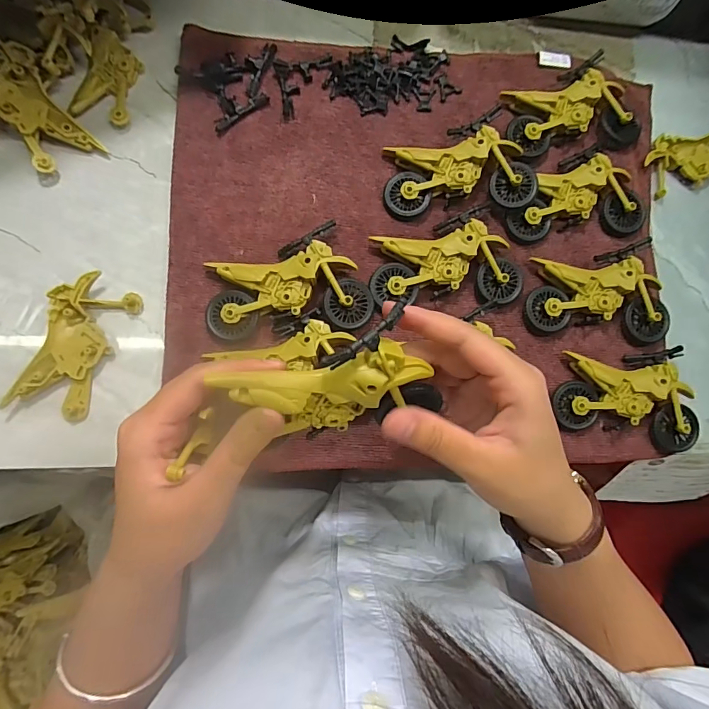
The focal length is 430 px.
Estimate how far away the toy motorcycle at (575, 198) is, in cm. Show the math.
Opposite edges: (505, 216), (643, 208)
Actual span ≈ 11.3 cm
Span in pixels = √((643 - 505)² + (216 - 208)²) = 138 px
Depth = focal length × actual span / span in pixels = 430 × 11.3 / 138 = 35.2 cm
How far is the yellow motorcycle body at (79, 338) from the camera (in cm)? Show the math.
Opposite edges: (97, 270), (29, 398)
Actual span ≈ 10.1 cm
Span in pixels = √((97 - 29)² + (398 - 270)²) = 145 px
Depth = focal length × actual span / span in pixels = 430 × 10.1 / 145 = 30.0 cm
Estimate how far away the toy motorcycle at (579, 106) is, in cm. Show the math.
Opposite edges: (506, 136), (625, 89)
Actual span ≈ 10.7 cm
Span in pixels = √((625 - 506)² + (136 - 89)²) = 128 px
Depth = focal length × actual span / span in pixels = 430 × 10.7 / 128 = 35.9 cm
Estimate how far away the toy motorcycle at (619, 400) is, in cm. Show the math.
Opposite edges: (552, 397), (695, 397)
Actual span ≈ 11.1 cm
Span in pixels = 695 - 552 = 143 px
Depth = focal length × actual span / span in pixels = 430 × 11.1 / 143 = 33.4 cm
